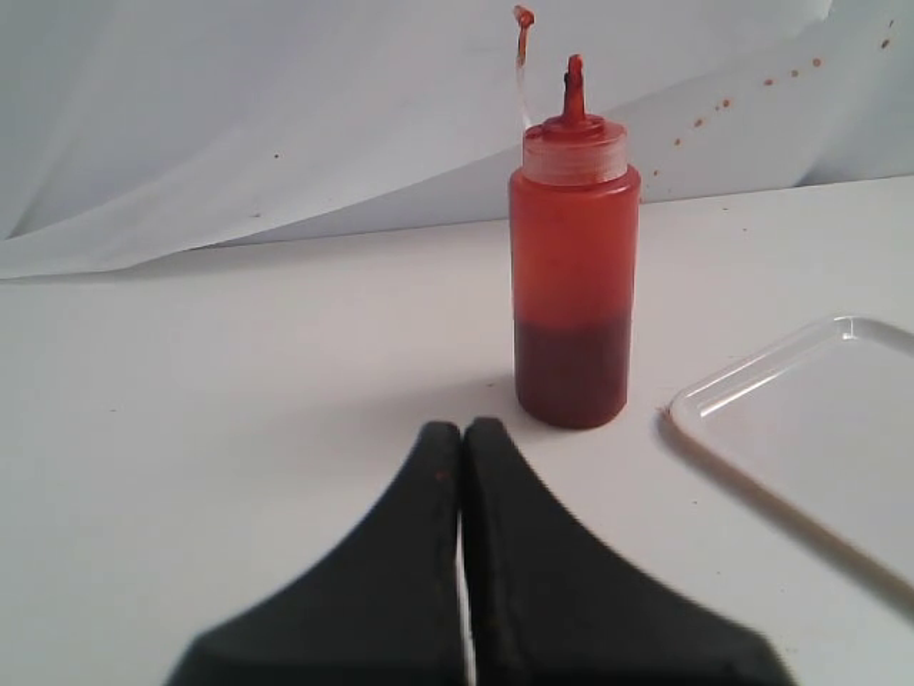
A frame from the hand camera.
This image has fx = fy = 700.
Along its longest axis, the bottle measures 19 centimeters.
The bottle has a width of 6 centimeters.
